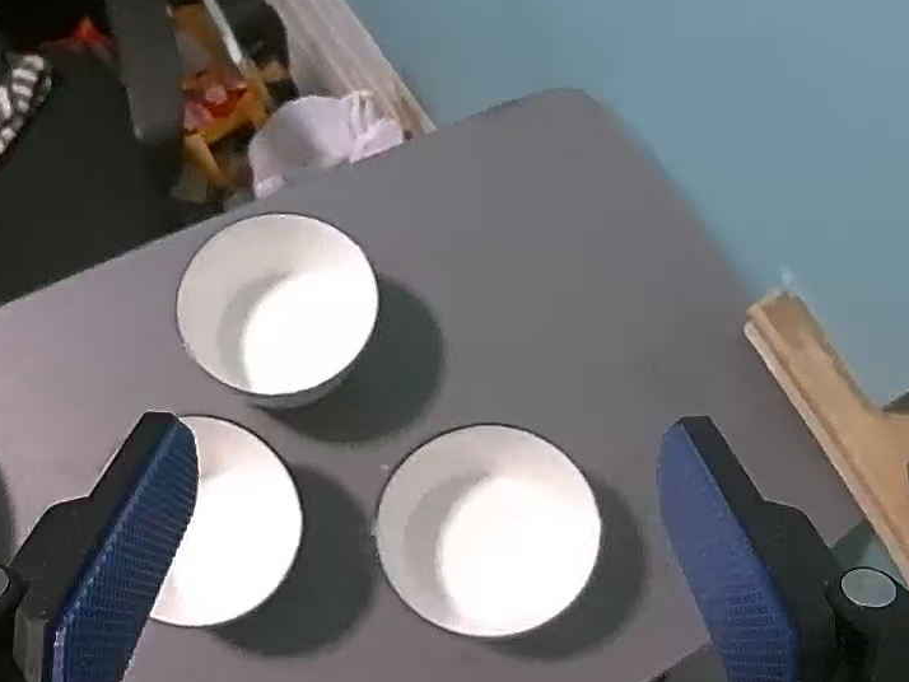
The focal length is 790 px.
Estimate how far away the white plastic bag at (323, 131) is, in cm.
93.7
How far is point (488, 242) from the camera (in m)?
0.475
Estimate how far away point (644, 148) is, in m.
0.517
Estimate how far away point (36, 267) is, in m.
0.675
